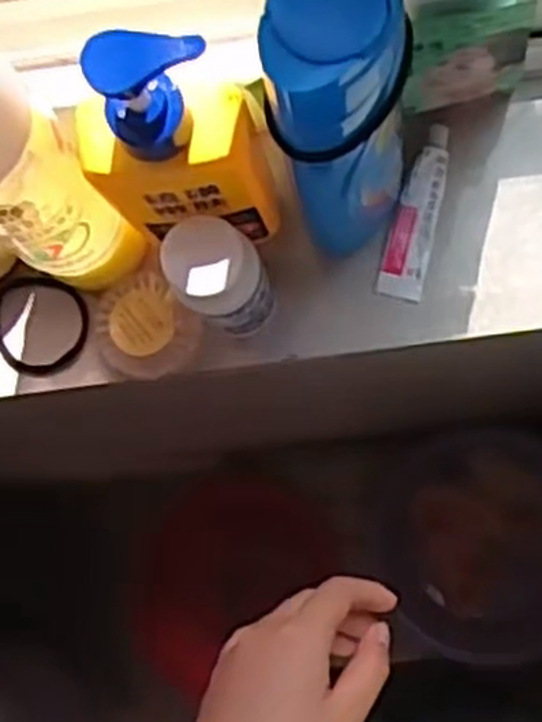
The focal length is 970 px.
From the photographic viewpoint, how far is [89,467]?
1.188 meters

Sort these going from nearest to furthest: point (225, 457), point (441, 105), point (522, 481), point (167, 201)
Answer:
point (167, 201) < point (441, 105) < point (522, 481) < point (225, 457)

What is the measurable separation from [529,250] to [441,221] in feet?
0.160

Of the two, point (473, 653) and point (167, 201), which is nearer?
point (167, 201)

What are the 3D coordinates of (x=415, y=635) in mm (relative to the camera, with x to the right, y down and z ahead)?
(163, 310, 1071)

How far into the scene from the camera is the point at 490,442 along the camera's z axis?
104.6 cm

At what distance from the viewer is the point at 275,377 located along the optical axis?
1.108 metres

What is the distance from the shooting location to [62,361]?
20.93 inches

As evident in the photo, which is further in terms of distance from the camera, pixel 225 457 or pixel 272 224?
pixel 225 457

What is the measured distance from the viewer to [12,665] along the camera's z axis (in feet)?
3.676

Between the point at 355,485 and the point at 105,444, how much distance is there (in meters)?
0.308

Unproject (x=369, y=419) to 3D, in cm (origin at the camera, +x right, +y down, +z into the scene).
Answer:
(11.2, 6.7, 109.0)

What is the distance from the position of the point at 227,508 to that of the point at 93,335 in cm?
67.6

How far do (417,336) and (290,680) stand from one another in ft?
0.644

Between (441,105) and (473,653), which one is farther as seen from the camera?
(473,653)

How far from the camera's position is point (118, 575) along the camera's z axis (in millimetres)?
1212

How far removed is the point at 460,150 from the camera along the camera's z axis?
1.688 feet

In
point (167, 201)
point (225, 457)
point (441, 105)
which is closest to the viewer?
point (167, 201)

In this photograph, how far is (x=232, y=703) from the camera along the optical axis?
0.393m

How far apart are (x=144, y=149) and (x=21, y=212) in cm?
5.6

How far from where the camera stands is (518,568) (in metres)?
1.034

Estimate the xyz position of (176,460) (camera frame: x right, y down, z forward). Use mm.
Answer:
(-112, 121, 1172)

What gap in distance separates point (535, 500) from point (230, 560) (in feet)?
1.232
